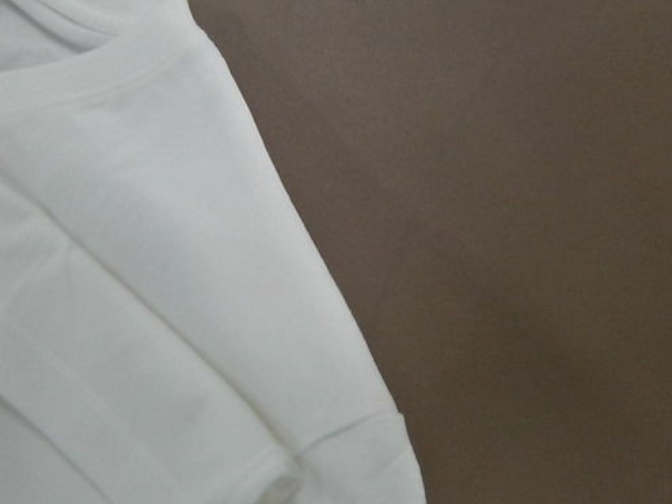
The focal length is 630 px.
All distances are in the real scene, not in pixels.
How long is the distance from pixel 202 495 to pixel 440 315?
0.354ft

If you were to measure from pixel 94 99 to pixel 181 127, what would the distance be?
0.127 ft

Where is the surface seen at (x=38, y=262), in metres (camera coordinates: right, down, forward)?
(-0.114, 0.004, 0.249)

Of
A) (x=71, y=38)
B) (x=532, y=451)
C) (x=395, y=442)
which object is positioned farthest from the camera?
(x=71, y=38)

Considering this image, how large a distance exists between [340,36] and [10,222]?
0.510 feet

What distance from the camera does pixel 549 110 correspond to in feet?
0.872

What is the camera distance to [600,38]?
272mm

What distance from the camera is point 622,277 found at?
9.87 inches

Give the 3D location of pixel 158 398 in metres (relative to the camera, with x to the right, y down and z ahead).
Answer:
(-0.063, 0.052, 0.228)

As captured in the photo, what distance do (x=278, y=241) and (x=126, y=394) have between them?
0.253ft

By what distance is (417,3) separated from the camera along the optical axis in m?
0.278

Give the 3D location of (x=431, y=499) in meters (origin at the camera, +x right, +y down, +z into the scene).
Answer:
(0.036, 0.092, 0.236)

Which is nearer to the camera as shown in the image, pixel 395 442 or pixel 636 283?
pixel 395 442

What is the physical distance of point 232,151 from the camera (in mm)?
254

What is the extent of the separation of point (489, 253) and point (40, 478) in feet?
0.622

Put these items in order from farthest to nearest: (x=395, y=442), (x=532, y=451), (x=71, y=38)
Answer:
(x=71, y=38) → (x=532, y=451) → (x=395, y=442)

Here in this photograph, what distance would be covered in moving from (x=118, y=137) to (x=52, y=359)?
89mm

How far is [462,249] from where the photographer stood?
0.255m

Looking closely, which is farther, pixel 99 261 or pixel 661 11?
pixel 661 11

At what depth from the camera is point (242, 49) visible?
275 mm

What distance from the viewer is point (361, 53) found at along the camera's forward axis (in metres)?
0.274

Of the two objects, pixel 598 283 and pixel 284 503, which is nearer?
pixel 284 503

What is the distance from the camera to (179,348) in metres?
0.233
